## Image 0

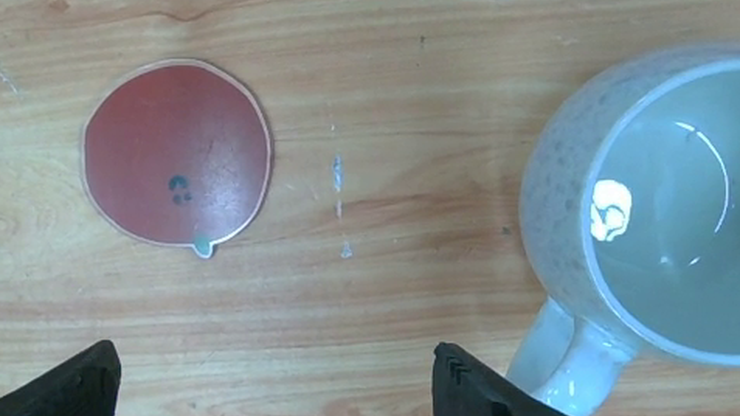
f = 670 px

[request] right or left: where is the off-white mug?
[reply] Right
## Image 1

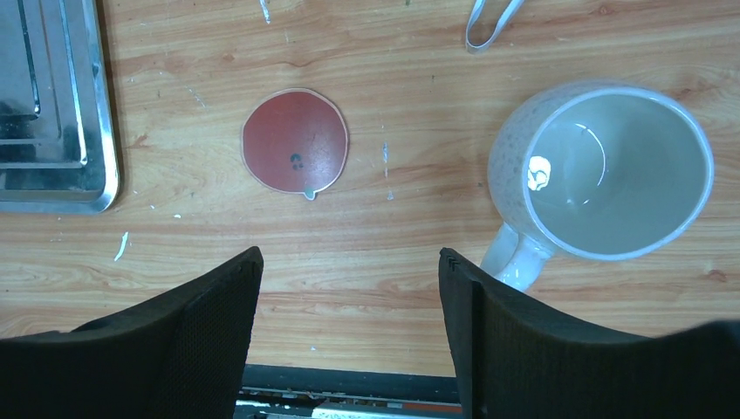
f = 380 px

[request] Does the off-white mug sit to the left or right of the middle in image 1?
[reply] Right
